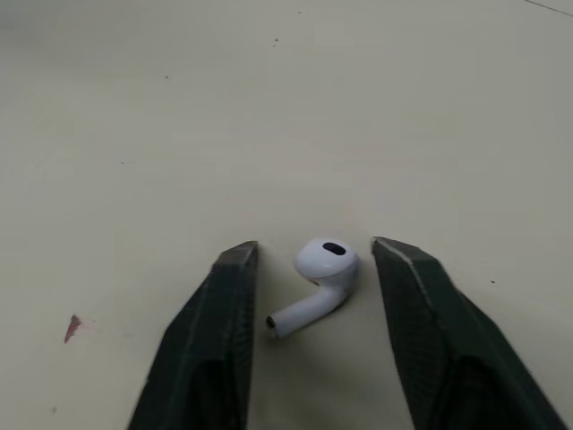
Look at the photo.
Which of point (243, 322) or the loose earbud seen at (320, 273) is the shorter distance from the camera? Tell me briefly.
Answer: That would be point (243, 322).
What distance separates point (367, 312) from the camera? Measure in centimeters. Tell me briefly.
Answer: 9.4 centimeters or so.
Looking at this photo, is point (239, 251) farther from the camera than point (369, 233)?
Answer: No
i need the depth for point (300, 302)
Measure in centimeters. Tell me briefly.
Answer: 9.0 centimeters.
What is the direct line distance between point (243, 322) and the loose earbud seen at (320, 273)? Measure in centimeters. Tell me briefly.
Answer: About 2.9 centimeters.
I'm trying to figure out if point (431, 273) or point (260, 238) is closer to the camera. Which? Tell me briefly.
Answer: Pretty sure it's point (431, 273).
